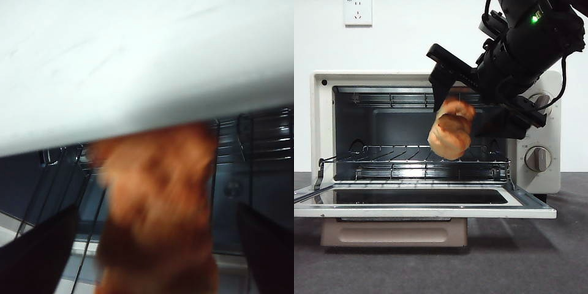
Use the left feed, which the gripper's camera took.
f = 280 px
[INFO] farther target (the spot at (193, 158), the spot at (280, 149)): The spot at (280, 149)
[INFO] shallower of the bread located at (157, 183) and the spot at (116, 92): The spot at (116, 92)
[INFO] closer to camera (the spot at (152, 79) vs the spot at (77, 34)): The spot at (152, 79)
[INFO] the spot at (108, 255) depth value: 103mm
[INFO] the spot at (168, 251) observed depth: 98mm
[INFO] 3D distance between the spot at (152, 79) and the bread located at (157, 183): 51mm
